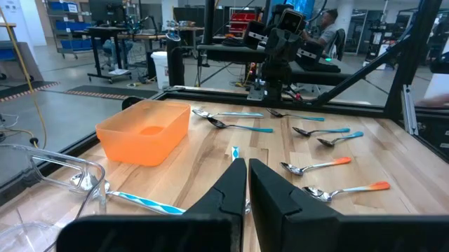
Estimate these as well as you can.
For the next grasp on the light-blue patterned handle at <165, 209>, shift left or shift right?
left
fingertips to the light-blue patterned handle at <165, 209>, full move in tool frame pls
92 millimetres left / 151 millimetres down / 151 millimetres forward
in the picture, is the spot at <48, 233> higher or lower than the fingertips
lower
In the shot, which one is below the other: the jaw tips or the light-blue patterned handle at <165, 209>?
the light-blue patterned handle at <165, 209>
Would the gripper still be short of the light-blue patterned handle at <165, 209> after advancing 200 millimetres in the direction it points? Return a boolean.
false
